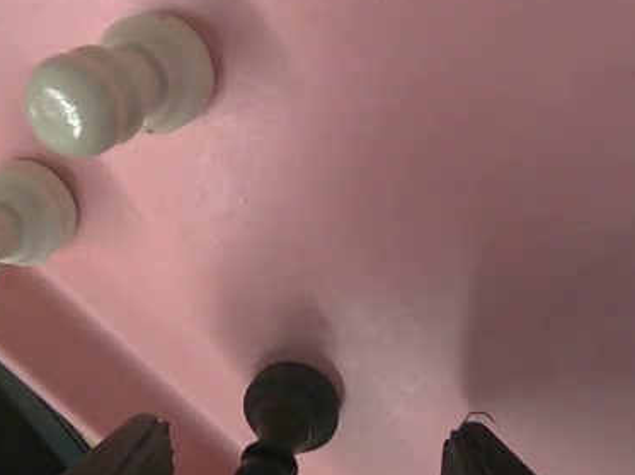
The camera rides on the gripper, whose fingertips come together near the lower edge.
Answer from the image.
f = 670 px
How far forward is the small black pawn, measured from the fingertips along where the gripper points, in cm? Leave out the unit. 1.0
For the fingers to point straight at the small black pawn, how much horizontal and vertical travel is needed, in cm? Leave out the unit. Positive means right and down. [-0.3, -0.1]
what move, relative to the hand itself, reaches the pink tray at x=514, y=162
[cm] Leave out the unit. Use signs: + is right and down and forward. [2.6, -4.0, 1.2]
